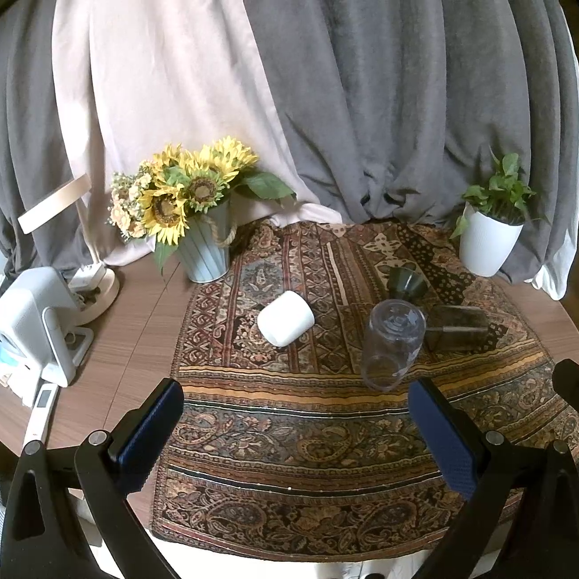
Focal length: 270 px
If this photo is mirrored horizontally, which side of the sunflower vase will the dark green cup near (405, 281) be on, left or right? left
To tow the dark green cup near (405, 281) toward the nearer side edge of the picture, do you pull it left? no
